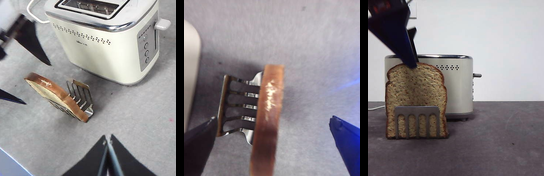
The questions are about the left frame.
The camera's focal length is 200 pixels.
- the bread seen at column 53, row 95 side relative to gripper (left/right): left
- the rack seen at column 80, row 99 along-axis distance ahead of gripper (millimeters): 370
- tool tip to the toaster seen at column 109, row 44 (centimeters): 30
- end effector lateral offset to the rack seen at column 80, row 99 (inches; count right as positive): -3
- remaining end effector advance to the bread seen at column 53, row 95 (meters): 0.23
